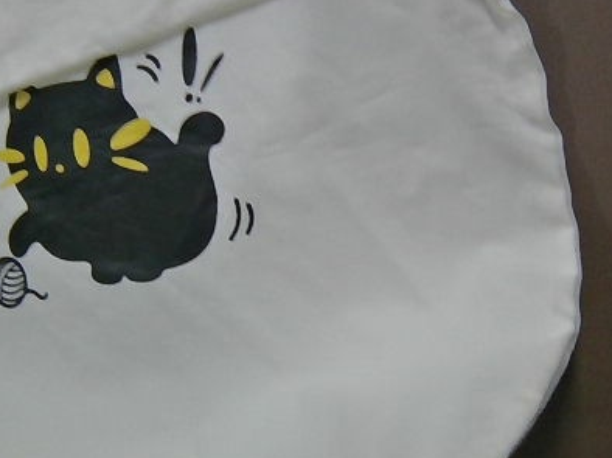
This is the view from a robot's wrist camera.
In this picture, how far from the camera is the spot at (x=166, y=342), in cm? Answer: approx. 37.9cm
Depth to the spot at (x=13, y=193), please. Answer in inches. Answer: approx. 16.4in
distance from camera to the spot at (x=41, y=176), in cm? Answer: approx. 40.5cm
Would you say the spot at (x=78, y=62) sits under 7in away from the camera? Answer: no
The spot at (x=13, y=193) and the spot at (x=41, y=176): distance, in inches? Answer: approx. 0.9in
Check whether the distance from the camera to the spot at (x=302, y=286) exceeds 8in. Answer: yes
